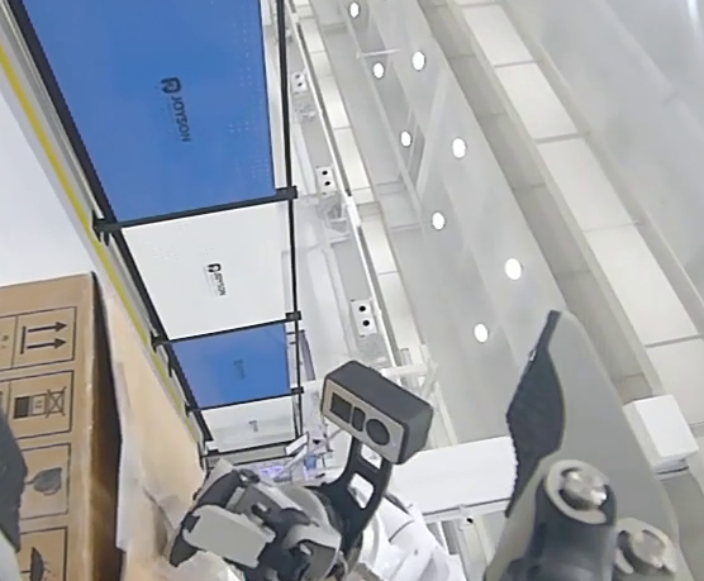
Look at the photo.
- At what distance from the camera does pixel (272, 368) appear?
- Approx. 215.8 inches.
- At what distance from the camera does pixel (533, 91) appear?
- Approx. 312.0 inches.
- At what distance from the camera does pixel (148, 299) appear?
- Approx. 162.0 inches.
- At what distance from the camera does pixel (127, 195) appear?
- Approx. 127.0 inches.
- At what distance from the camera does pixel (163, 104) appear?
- Approx. 110.1 inches.
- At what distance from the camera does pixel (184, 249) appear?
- Approx. 148.0 inches.
